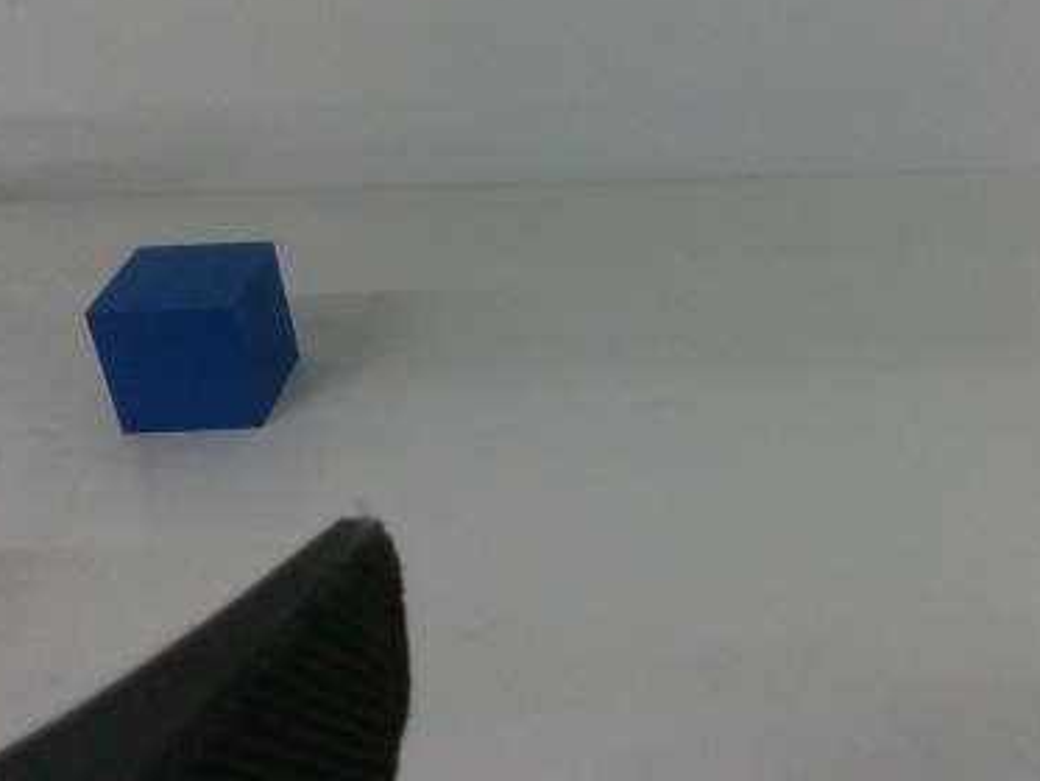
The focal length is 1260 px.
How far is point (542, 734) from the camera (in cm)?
32.5
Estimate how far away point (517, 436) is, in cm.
44.6
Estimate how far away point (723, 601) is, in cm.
36.7
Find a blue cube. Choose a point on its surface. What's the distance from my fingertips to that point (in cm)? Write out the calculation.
Where the fingertips would meet: at (778, 625), depth ≈ 11.9 cm
Blue cube: at (193, 330), depth ≈ 43.3 cm
Forward = object depth - fingertip depth = 43.3 - 11.9 = 31.4 cm
Right of the fingertips ≈ -18.1 cm
Down from the fingertips ≈ -1.7 cm
Distance = √(forward² + right² + down²) = √(31.4² + (-18.1)² + (-1.7)²) = 36.3 cm
